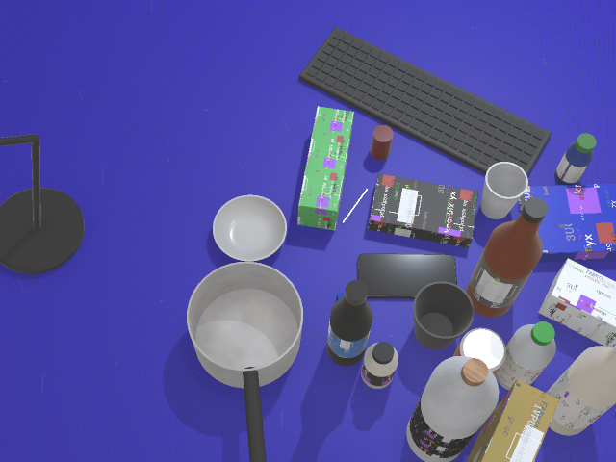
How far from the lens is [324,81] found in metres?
1.611

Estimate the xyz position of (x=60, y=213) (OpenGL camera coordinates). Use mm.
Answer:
(-402, 29, -1479)

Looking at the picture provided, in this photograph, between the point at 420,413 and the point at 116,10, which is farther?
the point at 116,10

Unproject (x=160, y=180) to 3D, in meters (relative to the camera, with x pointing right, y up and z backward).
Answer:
(-0.248, 0.085, -1.531)

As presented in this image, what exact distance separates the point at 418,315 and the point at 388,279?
8.1 cm

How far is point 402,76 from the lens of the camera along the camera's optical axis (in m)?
1.618

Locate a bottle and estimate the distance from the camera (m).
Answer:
(527, 354), 1.264 m

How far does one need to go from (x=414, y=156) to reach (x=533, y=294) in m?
0.309

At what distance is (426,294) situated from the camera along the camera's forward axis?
4.518ft

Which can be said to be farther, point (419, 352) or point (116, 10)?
point (116, 10)

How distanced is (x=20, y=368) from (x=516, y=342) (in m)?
0.737

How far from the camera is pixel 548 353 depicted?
4.144ft

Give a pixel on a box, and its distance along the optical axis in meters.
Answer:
(423, 211), 1.478 meters

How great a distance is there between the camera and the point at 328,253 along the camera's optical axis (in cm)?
147.8

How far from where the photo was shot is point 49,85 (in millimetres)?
1610

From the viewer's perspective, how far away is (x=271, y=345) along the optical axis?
55.22 inches

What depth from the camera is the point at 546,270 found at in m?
1.474

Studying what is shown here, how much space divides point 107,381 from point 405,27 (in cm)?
83.4
